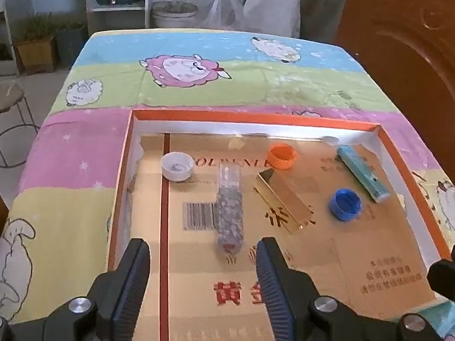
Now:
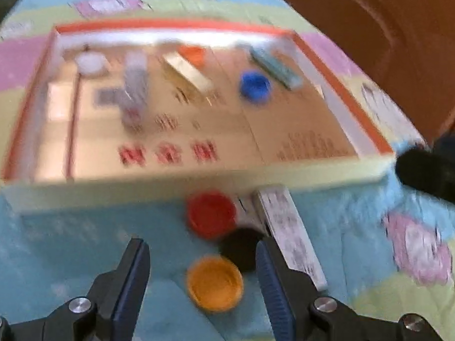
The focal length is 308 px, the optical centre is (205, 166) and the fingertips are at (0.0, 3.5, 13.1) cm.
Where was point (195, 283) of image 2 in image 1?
out of view
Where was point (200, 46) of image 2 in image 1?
[287, 143]
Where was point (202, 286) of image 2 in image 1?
out of view
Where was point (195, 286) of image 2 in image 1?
out of view
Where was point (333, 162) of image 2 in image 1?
[407, 288]
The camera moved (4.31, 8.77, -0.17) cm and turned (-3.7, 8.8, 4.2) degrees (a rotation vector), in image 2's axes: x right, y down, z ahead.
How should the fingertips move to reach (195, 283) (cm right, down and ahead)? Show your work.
Same point in image 1: out of view, so can't triangulate
Depth ≈ 16.1 cm
Right of the camera ≈ -0.6 cm
Down from the camera ≈ 6.4 cm
Offset = (right, down, depth) − fingertips = (-0.6, 6.4, 16.1) − (0.0, 3.5, 13.1) = (-0.6, 2.9, 3.0) cm
Between the fingers? no
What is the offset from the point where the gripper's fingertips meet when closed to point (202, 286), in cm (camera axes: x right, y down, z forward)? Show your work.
Same point in image 1: out of view, so can't triangulate
Depth ≈ 16.1 cm
Right of the camera ≈ -0.2 cm
Down from the camera ≈ 6.6 cm
Offset = (right, down, depth) − fingertips = (-0.2, 6.6, 16.1) − (0.0, 3.5, 13.1) = (-0.2, 3.1, 3.0) cm
Between the fingers? no
